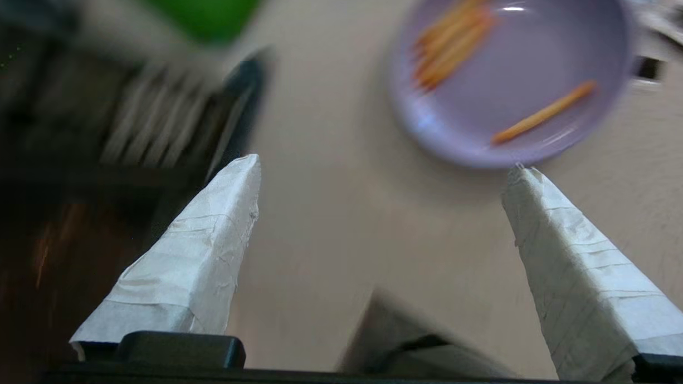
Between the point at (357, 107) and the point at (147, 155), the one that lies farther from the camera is the point at (357, 107).
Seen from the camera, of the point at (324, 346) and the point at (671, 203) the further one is the point at (324, 346).
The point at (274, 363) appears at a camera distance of 415 mm.
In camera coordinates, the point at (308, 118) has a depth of 411 mm.
